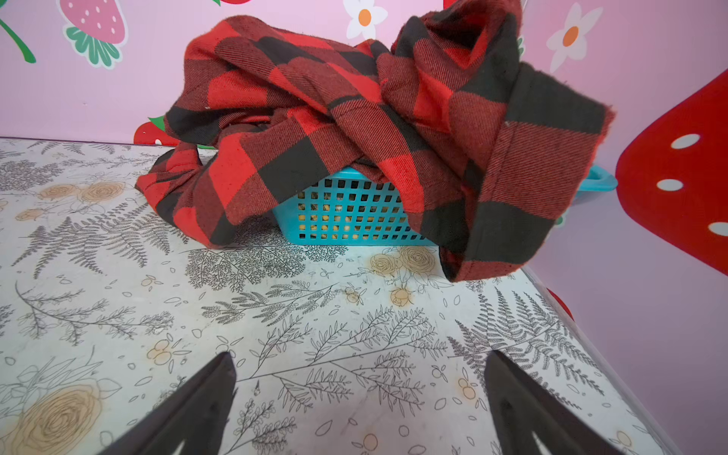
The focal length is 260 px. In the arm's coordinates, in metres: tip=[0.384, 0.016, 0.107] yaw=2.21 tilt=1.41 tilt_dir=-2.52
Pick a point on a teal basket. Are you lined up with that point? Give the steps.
Teal basket: at (347, 211)
Spot straight below the gripper: (336, 452)
Gap right in the image ~ -0.004 m
Gap up in the image ~ 0.147 m
Image right, in the arm's axes = (cos(yaw), sin(yaw)) = (cos(2.21), sin(2.21)) = (-0.597, 0.803)
Image up, in the arm's axes = (-sin(yaw), cos(yaw)) = (-0.803, -0.597)
Move = gap right * image right + gap up * image up = -0.004 * (-0.597, 0.803) + 0.147 * (-0.803, -0.597) = (-0.116, -0.091) m
New position = tip + move = (0.384, 0.016) + (-0.116, -0.091) = (0.268, -0.075) m
Distance to move = sqrt((-0.116)**2 + (-0.091)**2) = 0.147 m
Lined up (within 0.02 m)? 0.147 >= 0.02, so no
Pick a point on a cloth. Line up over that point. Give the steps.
Cloth: at (481, 136)
Spot straight below the gripper: (336, 452)
Gap right in the image ~ 0.051 m
Gap up in the image ~ 0.073 m
Image right, in the arm's axes = (cos(yaw), sin(yaw)) = (cos(2.21), sin(2.21)) = (-0.597, 0.803)
Image up, in the arm's axes = (-sin(yaw), cos(yaw)) = (-0.803, -0.597)
Move = gap right * image right + gap up * image up = 0.051 * (-0.597, 0.803) + 0.073 * (-0.803, -0.597) = (-0.089, -0.003) m
New position = tip + move = (0.384, 0.016) + (-0.089, -0.003) = (0.295, 0.013) m
Distance to move = sqrt((-0.089)**2 + (-0.003)**2) = 0.089 m
Lined up before the move (within 0.02 m)? 0.089 >= 0.02, so no
